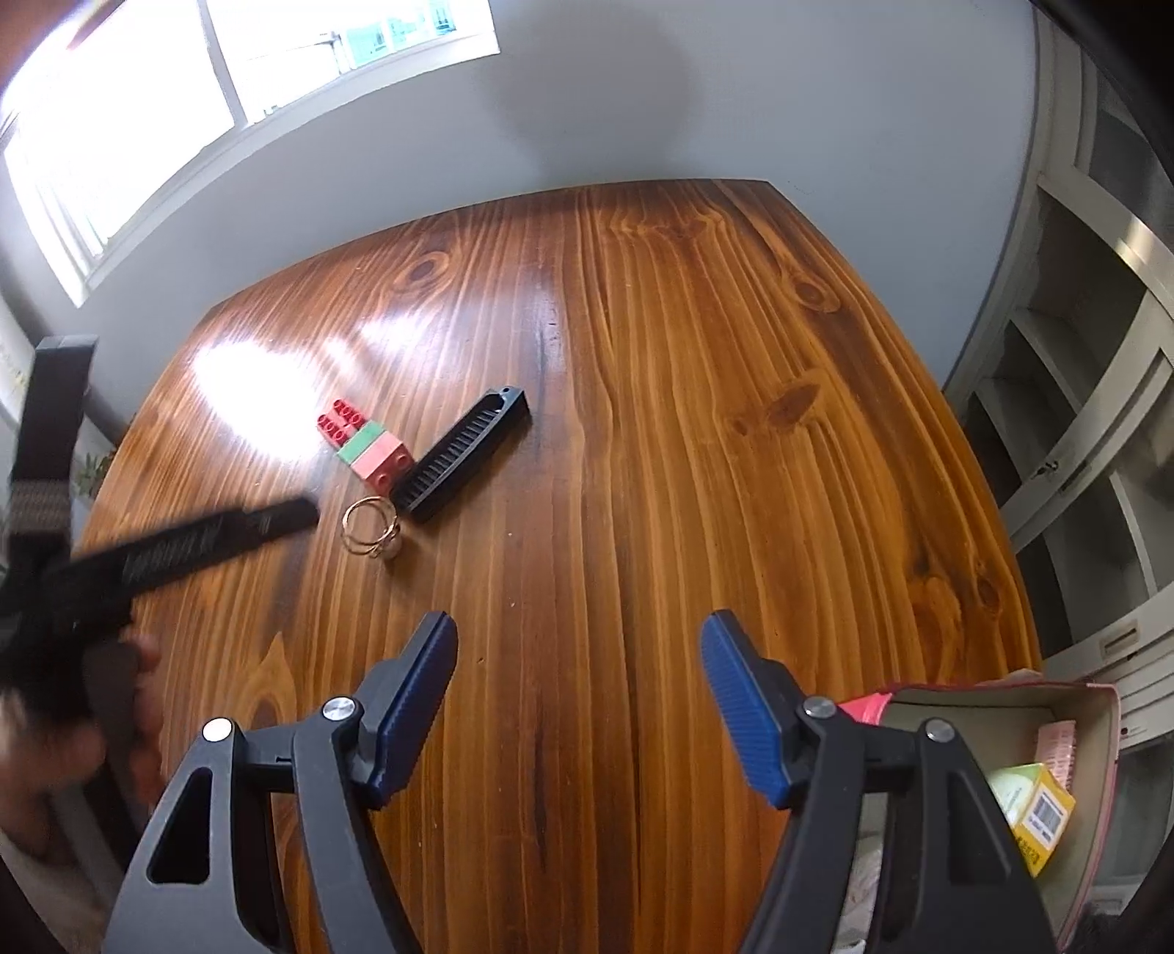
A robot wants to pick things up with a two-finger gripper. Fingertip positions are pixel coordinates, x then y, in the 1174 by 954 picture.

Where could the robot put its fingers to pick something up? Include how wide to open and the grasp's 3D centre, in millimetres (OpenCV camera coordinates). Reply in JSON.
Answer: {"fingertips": [[357, 525], [423, 439]], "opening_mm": 69, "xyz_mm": [-116, -13, 261]}

